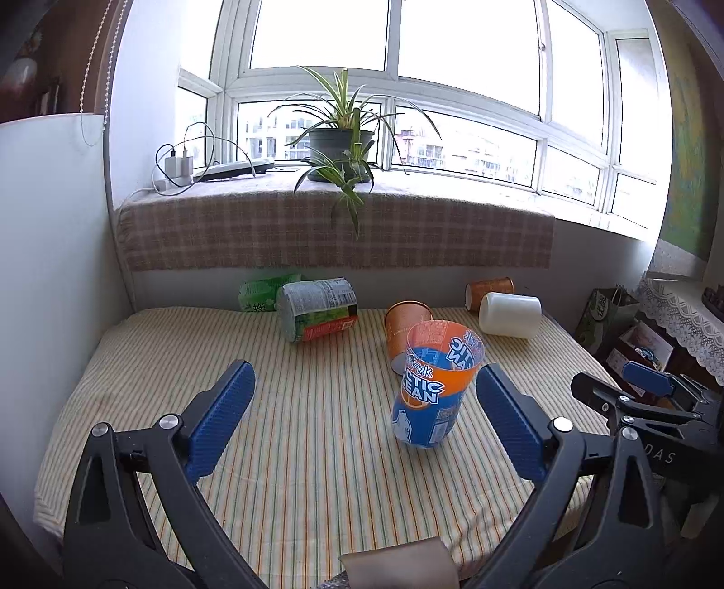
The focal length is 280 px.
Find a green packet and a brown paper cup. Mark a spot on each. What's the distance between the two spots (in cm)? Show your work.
Green packet: at (257, 295), depth ~ 45.3 cm
Brown paper cup: at (476, 291), depth ~ 48.0 cm
Difference in the image plane ~ 38.6 cm
Depth difference = 48.0 - 45.3 = 2.7 cm
Distance = sqrt(difference in the image plane**2 + depth difference**2) = sqrt(38.6**2 + 2.7**2) = 38.7 cm
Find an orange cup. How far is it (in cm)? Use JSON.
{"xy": [406, 313], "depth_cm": 36.9}
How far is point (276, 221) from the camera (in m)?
0.441
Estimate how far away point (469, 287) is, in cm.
49.6
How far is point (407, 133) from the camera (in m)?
1.122
